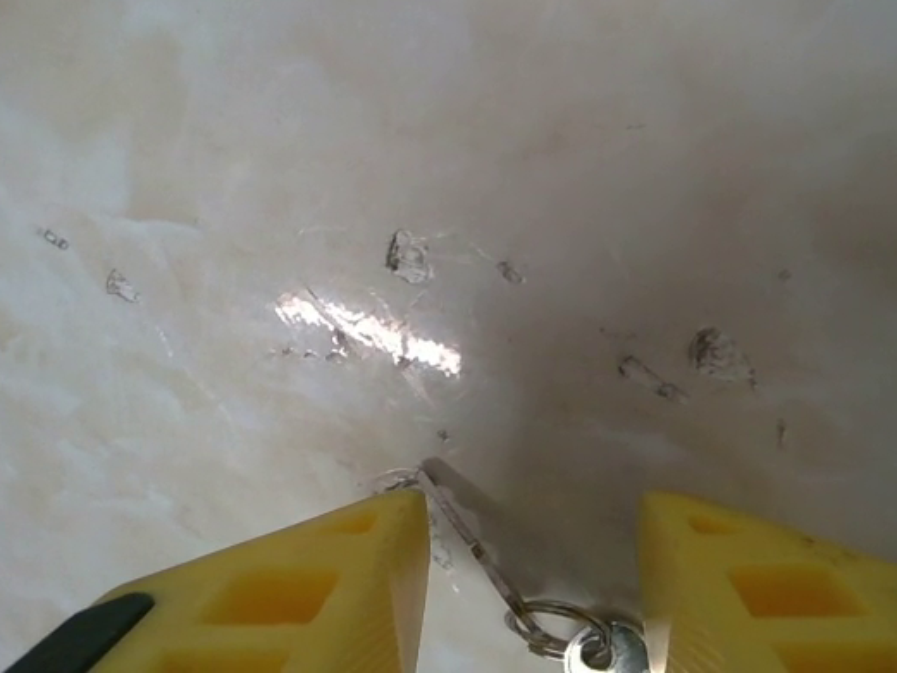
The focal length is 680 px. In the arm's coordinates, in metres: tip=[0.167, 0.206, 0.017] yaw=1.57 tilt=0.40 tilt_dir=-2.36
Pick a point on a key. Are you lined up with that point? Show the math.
Key: at (469, 536)
Where the gripper would land: (550, 491)
Error right in the picture ≈ -0.013 m
Error up in the picture ≈ -0.010 m
Picture right, in the arm's axes = (cos(yaw), sin(yaw)) = (cos(1.57), sin(1.57)) = (0.001, 1.000)
Picture up, in the arm's axes = (-sin(yaw), cos(yaw)) = (-1.000, 0.001)
Move = error right × picture right + error up × picture up = -0.013 × (0.001, 1.000) + (-0.010) × (-1.000, 0.001) = (0.010, -0.013) m
Goal = tip + move = (0.167, 0.206) + (0.010, -0.013) = (0.177, 0.193) m
Length of the move = √(0.010² + (-0.013)²) = 0.016 m
Lined up (within 0.02 m)? 0.016 < 0.02, so yes
